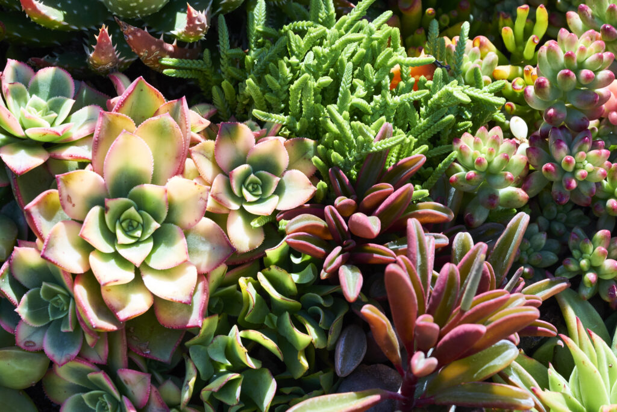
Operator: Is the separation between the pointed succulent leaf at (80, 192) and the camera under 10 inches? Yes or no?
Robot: No.
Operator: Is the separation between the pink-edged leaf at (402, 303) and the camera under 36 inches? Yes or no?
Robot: Yes.
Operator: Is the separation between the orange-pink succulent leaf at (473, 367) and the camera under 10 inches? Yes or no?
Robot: No.
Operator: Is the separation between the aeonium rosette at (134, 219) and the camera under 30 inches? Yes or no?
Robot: Yes.
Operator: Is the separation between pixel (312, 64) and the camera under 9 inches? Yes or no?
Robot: No.
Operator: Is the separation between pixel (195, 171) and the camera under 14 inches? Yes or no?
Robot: No.
